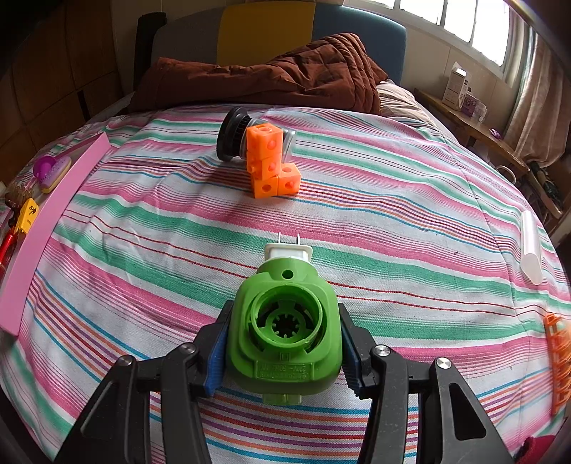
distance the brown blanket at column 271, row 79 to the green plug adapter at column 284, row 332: 375mm
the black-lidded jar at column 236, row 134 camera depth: 174mm
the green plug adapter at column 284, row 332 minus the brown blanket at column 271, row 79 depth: -198mm
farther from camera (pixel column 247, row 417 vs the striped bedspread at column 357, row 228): The striped bedspread at column 357, row 228
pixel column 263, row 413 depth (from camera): 87mm
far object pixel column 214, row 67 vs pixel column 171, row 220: Pixel column 214, row 67
